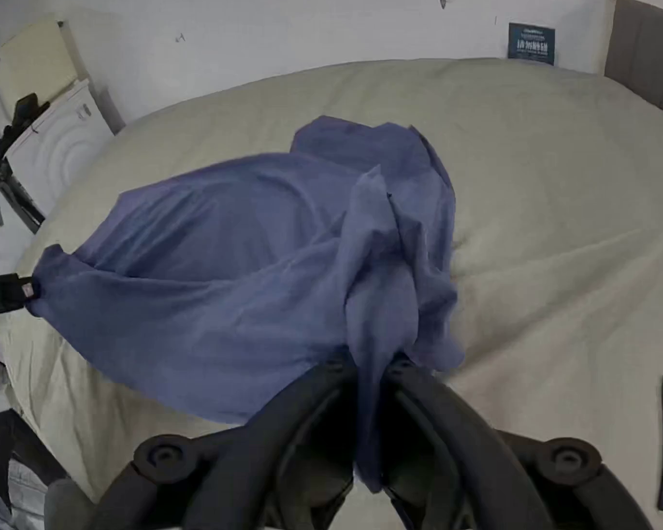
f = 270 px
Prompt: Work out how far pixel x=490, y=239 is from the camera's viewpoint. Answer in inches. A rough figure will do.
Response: 10 in

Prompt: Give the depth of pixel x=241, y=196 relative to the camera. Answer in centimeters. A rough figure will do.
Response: 32 cm

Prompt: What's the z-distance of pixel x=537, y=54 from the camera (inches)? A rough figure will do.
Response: 21 in

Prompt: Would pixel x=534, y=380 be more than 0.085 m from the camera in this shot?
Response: yes

